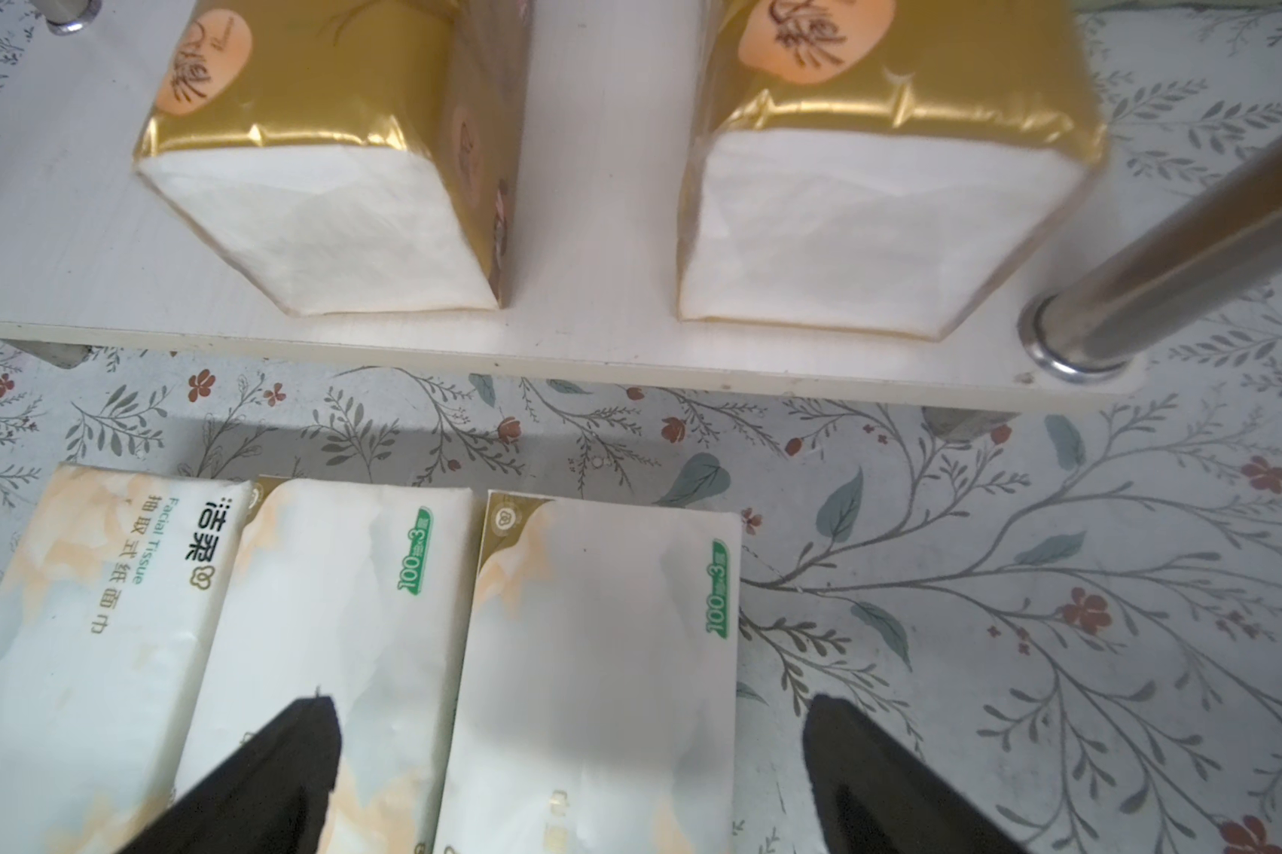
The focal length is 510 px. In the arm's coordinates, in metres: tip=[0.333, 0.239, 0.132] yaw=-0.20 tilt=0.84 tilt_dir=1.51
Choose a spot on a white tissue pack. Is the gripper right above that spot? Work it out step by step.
White tissue pack: at (588, 773)
Going straight down, the gripper lands at: (603, 703)
Offset right in the image ~ -0.005 m
Offset up in the image ~ -0.017 m
Image right, in the arm's axes = (cos(yaw), sin(yaw)) = (cos(-0.20), sin(-0.20)) = (0.980, -0.199)
Image up, in the arm's axes = (-sin(yaw), cos(yaw)) = (0.199, 0.980)
Move = offset right * image right + offset up * image up = -0.005 * (0.980, -0.199) + (-0.017) * (0.199, 0.980) = (-0.008, -0.016) m
Target = tip + move = (0.333, 0.239) + (-0.008, -0.016) = (0.325, 0.223) m
Distance to move = sqrt((-0.008)**2 + (-0.016)**2) = 0.018 m
Lined up (within 0.02 m)? 0.018 < 0.02, so yes
